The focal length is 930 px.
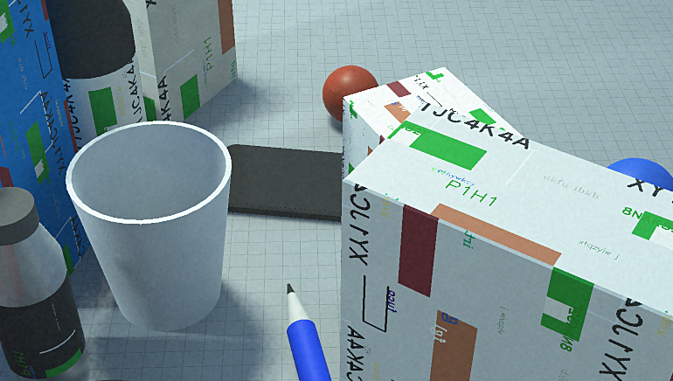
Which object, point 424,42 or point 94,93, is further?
point 424,42

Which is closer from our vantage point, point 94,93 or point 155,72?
point 94,93

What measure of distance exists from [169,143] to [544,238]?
32.0 centimetres

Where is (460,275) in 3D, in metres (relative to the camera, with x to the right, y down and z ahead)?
(0.041, 0.028, 0.307)

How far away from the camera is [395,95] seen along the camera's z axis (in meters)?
0.487

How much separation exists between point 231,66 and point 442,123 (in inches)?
17.61

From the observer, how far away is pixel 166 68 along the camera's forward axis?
26.92 inches

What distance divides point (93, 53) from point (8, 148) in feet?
0.287

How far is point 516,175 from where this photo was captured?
31.6 cm

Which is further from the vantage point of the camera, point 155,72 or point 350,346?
point 155,72

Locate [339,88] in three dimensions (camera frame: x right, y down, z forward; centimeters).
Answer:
(0.2, -7.7, 69.8)

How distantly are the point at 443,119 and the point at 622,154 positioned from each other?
0.400 m

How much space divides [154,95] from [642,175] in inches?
13.80

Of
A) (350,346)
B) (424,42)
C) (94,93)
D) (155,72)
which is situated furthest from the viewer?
(424,42)

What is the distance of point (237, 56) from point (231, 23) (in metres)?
0.064

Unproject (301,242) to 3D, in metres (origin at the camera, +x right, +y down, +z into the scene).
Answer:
(-0.023, 0.035, 0.623)

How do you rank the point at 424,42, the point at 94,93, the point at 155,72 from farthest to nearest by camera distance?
1. the point at 424,42
2. the point at 155,72
3. the point at 94,93

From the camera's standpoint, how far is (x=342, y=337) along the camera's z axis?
1.197 ft

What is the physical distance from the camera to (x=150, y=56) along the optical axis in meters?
0.667

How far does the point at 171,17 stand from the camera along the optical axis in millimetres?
669

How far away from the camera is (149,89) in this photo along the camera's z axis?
0.689 m

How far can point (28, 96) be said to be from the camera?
0.511 m

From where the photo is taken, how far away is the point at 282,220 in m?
0.640
